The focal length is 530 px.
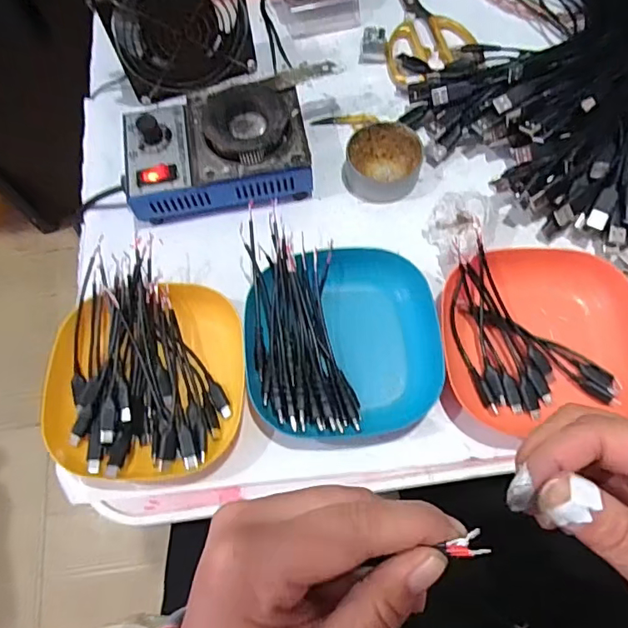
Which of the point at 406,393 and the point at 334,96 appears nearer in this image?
the point at 406,393

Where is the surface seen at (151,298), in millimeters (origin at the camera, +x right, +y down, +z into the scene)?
(-122, -12, 394)

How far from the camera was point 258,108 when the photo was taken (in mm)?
428

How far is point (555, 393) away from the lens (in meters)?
0.37

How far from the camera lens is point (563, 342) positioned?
38.9 cm

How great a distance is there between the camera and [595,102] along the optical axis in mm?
436

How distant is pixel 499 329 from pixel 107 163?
0.37 meters

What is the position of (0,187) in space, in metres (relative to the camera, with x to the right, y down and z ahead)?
(-0.566, -0.228, 0.949)

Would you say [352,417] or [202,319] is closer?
[352,417]

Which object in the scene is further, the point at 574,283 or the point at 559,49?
the point at 559,49

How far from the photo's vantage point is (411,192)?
0.45 m

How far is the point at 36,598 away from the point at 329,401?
734mm

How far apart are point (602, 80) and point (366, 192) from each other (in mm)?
215

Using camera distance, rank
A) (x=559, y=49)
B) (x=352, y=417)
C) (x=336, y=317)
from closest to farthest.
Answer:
1. (x=352, y=417)
2. (x=336, y=317)
3. (x=559, y=49)

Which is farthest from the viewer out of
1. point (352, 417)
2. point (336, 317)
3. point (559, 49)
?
point (559, 49)

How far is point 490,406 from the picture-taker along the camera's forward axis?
1.210 ft

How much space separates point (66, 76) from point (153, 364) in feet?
1.53

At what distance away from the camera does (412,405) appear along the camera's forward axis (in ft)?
1.21

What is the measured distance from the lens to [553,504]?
0.20 m

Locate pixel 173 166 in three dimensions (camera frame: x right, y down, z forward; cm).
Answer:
(-11.3, -11.8, 42.3)

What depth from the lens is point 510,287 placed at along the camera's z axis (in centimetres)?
40.4

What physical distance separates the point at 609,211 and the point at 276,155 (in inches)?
10.24

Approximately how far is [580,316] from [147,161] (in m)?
0.36
